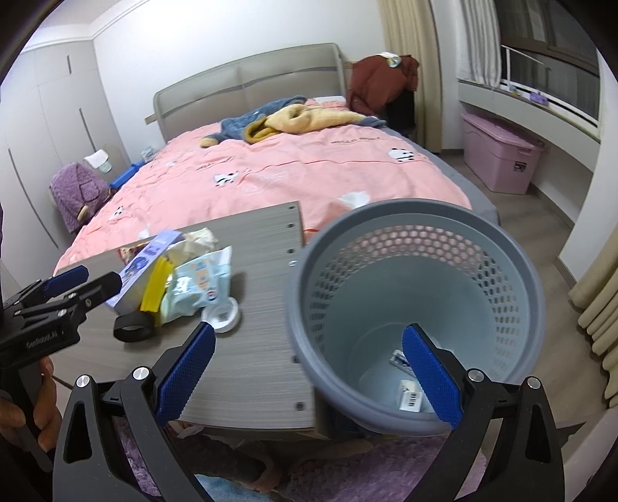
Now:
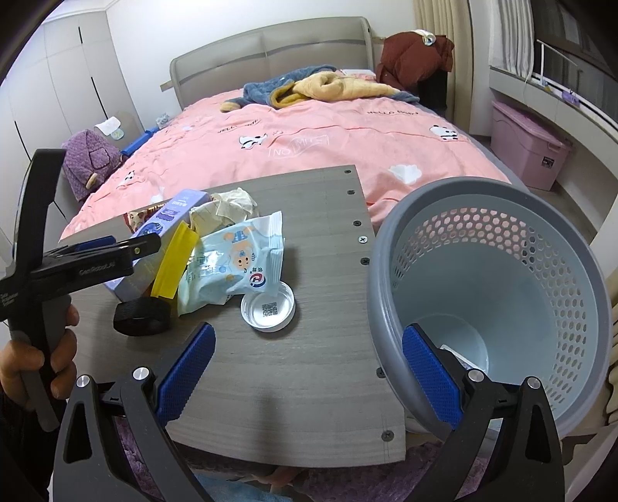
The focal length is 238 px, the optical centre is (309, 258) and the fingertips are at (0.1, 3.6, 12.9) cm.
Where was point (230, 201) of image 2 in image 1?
[196, 239]
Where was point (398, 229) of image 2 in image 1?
[313, 253]
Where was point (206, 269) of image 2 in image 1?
[179, 290]
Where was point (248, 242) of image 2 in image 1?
[206, 270]
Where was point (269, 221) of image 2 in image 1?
[221, 254]
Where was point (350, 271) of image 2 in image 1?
[281, 287]
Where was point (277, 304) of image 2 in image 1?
[227, 313]
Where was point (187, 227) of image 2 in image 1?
[165, 260]
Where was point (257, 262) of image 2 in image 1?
[211, 283]
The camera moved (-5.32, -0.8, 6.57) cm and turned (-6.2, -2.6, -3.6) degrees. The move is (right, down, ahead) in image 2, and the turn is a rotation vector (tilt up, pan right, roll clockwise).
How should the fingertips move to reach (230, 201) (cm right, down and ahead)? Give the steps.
Match in image 1: (196, 239)
Lens distortion: too large to triangulate
Depth: about 22.0 cm
Right of the camera: about -7.7 cm
Down from the camera: about -5.6 cm
Offset = (right, down, depth) - fingertips = (-7.7, -5.6, 22.0) - (0.1, 3.6, 12.9) = (-7.8, -9.2, 9.1) cm
Between the fingers? no
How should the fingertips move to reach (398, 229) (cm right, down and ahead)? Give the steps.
Match in image 1: (313, 253)
Lens distortion: small
Without the rotation = (313, 253) rotated by (6.2, 2.6, 3.6) degrees = (325, 228)
Shift in x = 325 - 398 = -73 px
Pixels from centre = 325 - 309 = 16 px
Depth = (focal length * move right - pixels from centre * move ahead) / shift = (238 * (-5.32) - 16 * 6.57) / (-73) = (-1266.16 - 105.12) / (-73) = -1371.28 / (-73) = 18.8 cm
Right of the camera: about 7.5 cm
Down from the camera: about -2.5 cm
Offset = (right, down, depth) - fingertips = (7.5, -2.5, 18.8) - (0.1, 3.6, 12.9) = (7.4, -6.1, 5.9) cm
Between the fingers? no
